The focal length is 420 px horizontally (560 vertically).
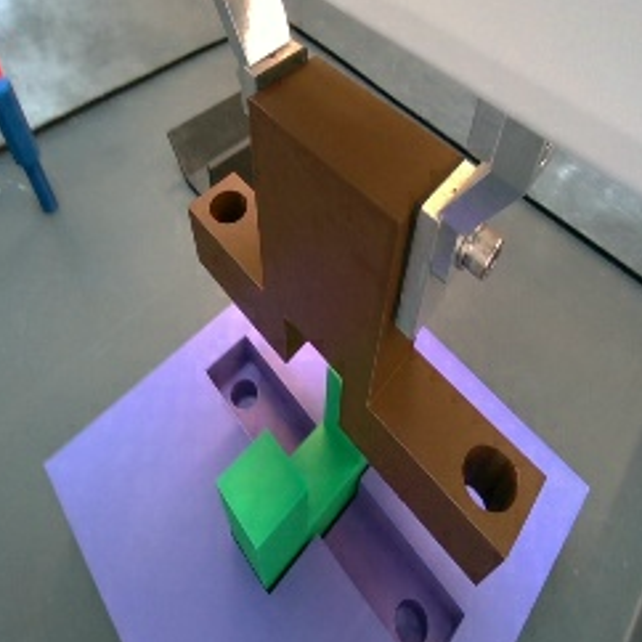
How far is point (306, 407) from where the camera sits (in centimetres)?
26.5

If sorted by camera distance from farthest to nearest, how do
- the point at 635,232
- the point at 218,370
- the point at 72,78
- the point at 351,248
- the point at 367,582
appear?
1. the point at 72,78
2. the point at 635,232
3. the point at 218,370
4. the point at 367,582
5. the point at 351,248

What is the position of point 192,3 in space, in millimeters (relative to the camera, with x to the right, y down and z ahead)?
(-176, -325, 561)

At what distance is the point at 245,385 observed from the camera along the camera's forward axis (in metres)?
0.30

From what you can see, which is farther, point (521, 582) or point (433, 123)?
point (433, 123)

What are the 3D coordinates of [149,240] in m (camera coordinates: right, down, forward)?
(-0.168, -0.060, 0.405)

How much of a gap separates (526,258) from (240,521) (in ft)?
1.15

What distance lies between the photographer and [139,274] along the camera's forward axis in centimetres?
38.3

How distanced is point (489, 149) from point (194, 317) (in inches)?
11.98

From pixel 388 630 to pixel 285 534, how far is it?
0.08 metres

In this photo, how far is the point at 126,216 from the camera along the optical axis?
0.42m

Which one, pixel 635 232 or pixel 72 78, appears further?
pixel 72 78

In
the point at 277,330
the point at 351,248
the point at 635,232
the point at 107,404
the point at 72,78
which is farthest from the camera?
the point at 72,78

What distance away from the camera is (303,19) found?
0.61 m

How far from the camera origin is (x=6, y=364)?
332 millimetres

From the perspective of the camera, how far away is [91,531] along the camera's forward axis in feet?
0.73

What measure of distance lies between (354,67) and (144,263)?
13.89 inches

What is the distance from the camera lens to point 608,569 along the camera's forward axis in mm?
276

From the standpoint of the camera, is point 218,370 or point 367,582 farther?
point 218,370

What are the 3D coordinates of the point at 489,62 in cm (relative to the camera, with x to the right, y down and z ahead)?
(2.7, -3.1, 6.5)

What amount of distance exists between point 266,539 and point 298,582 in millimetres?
55

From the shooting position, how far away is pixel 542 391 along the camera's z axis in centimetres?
33.8

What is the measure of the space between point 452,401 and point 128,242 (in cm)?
34.4
